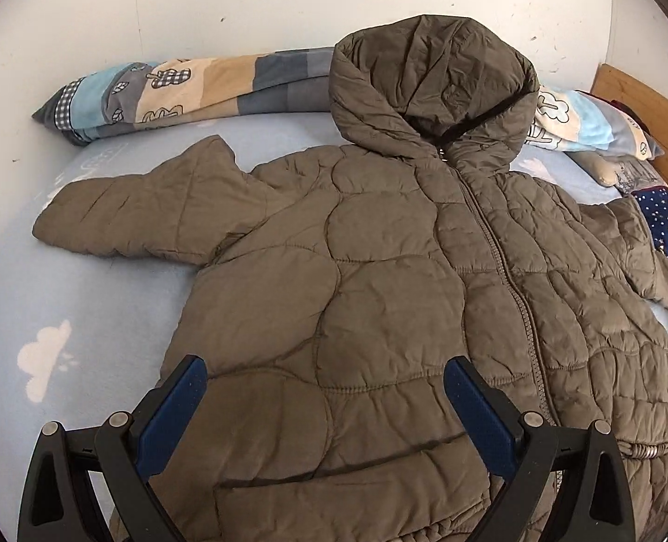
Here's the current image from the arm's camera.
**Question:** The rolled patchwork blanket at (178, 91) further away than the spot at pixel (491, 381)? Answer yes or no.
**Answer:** Yes

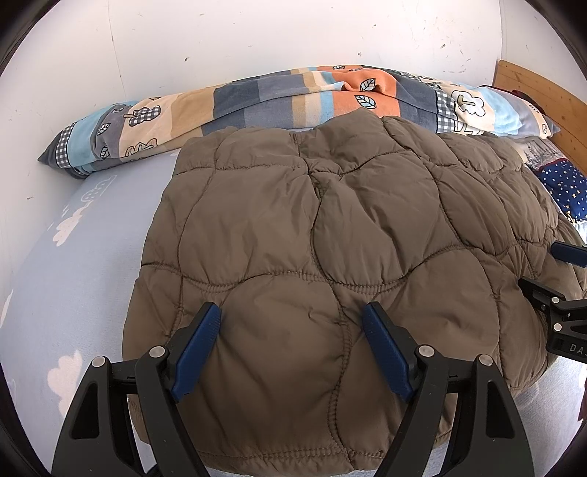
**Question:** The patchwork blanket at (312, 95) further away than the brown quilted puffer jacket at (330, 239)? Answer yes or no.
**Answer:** Yes

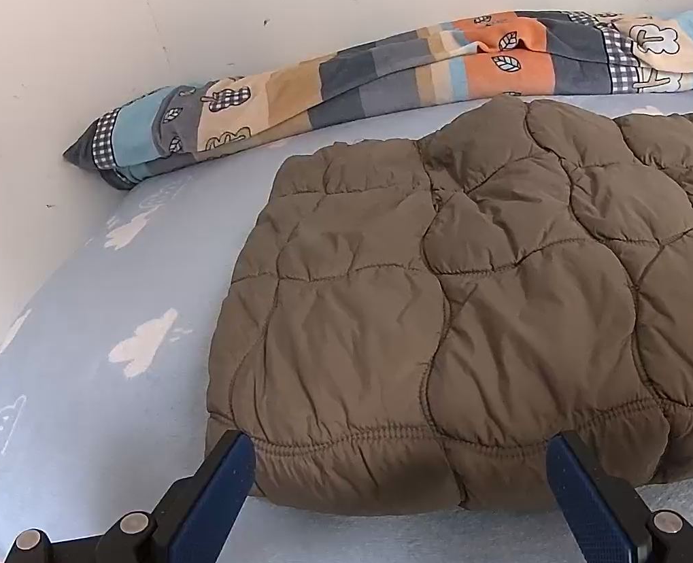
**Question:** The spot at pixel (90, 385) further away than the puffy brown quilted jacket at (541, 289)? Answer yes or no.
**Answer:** Yes

